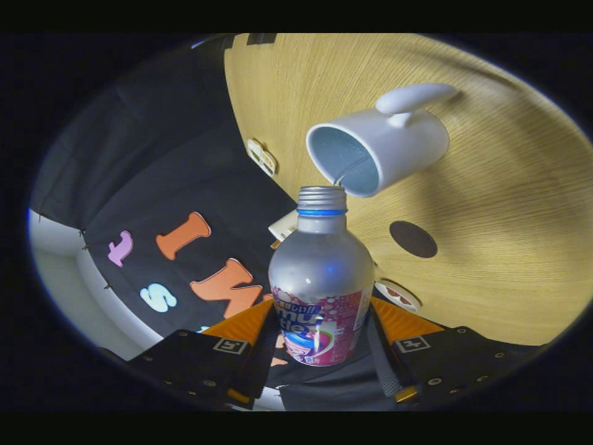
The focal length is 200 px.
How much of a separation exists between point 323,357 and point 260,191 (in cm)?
76.5

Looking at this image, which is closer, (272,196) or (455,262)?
(455,262)

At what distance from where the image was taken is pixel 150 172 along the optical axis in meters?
0.76

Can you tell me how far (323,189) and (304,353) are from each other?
4.78 inches

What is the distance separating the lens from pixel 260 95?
0.33 m

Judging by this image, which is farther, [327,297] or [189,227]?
[189,227]

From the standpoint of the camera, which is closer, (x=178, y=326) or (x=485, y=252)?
(x=485, y=252)

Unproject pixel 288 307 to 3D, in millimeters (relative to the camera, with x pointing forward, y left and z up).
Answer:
(98, 5, -51)

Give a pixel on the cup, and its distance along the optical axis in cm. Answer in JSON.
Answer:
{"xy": [390, 145], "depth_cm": 10.7}

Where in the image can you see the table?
(503, 204)

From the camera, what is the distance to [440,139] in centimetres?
11.9

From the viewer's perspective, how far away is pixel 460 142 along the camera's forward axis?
0.12 metres

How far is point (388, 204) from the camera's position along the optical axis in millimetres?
284

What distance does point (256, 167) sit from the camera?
818 mm

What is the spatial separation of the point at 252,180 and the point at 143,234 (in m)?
0.59

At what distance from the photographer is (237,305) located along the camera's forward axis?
0.77 metres

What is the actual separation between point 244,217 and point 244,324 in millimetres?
731

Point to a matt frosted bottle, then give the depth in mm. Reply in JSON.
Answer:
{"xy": [321, 272], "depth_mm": 91}

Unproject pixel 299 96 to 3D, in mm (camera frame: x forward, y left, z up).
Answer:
(250, 0, 219)

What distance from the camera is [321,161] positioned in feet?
0.58
